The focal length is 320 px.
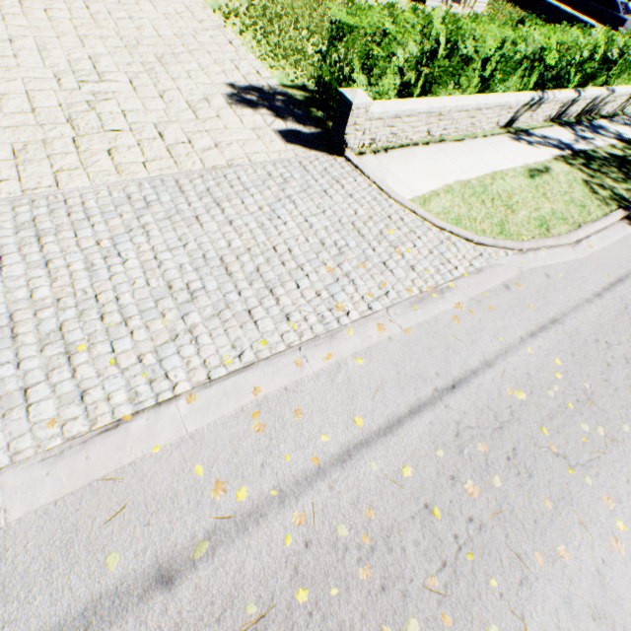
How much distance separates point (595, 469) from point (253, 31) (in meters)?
11.4

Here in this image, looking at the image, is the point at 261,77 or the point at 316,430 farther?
the point at 261,77

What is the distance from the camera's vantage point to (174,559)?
242cm

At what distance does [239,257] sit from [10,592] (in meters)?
3.42

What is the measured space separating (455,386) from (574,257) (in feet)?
13.8

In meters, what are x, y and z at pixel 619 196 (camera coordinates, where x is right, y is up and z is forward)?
(7.15, 2.79, 7.42)

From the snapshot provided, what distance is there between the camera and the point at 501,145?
7559 mm

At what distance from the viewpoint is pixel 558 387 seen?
161 inches

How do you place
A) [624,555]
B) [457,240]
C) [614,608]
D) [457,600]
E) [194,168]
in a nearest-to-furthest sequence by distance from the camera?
[457,600] < [614,608] < [624,555] < [194,168] < [457,240]

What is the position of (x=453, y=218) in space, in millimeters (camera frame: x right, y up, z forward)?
(2396, 1692, 5496)

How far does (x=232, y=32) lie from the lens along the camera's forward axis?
8.00m

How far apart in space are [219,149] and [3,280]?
356cm

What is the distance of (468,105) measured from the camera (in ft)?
22.0

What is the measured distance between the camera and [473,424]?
3.56 metres

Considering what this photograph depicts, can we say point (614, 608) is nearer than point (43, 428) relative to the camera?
No

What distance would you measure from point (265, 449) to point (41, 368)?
7.14 feet

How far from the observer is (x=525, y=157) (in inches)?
295

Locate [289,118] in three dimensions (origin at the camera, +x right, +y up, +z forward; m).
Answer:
(-0.52, 3.94, 6.32)

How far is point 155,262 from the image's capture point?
12.3ft

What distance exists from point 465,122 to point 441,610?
8523 mm

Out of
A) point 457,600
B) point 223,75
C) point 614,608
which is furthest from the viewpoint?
point 223,75

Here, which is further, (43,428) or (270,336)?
(270,336)

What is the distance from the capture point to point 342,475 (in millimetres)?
2984
